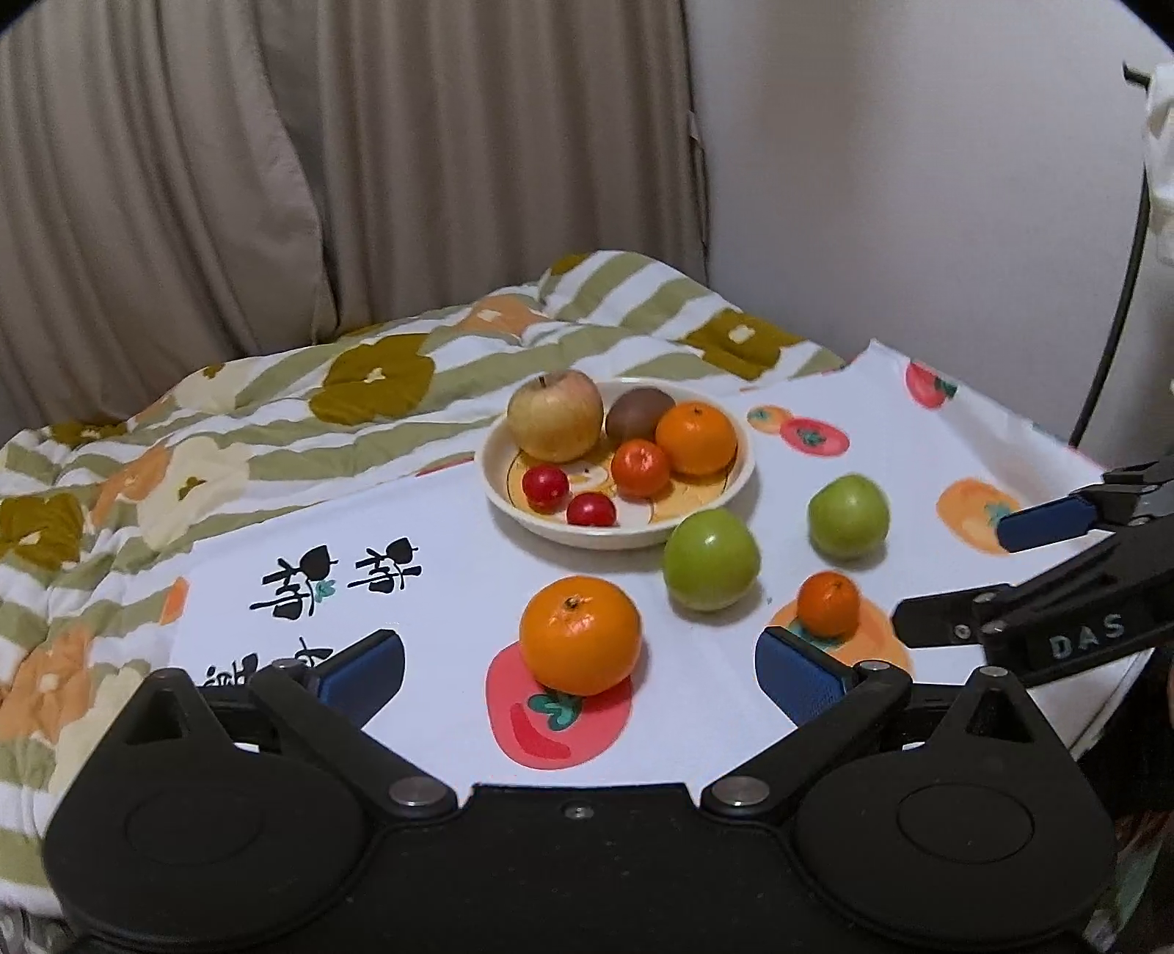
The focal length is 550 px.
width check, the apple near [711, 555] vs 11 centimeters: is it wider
no

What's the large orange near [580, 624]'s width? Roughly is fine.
6 centimeters

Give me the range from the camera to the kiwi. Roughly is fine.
41 centimeters

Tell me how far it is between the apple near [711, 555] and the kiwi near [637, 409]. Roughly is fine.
17 centimeters

